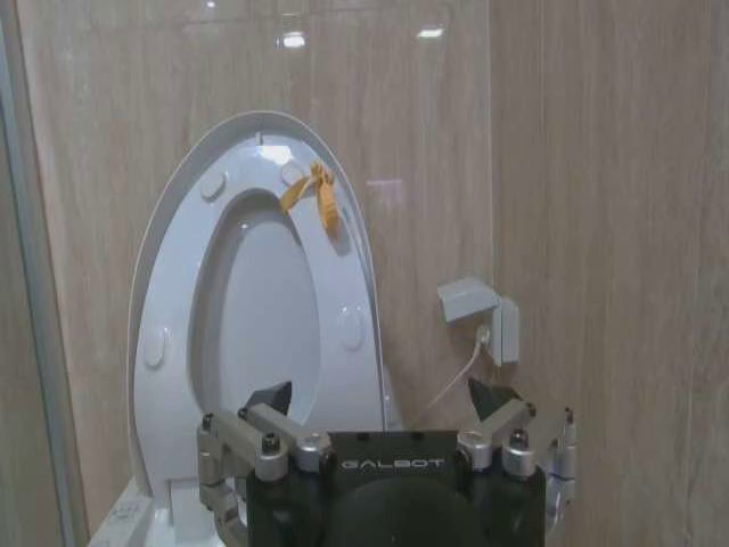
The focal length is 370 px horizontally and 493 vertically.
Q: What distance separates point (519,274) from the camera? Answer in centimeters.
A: 76.0
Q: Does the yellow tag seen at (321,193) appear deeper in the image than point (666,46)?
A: yes
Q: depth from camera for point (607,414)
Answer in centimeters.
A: 50.2
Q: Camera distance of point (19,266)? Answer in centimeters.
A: 83.5
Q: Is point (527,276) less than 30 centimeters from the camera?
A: no
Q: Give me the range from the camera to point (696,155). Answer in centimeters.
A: 36.1
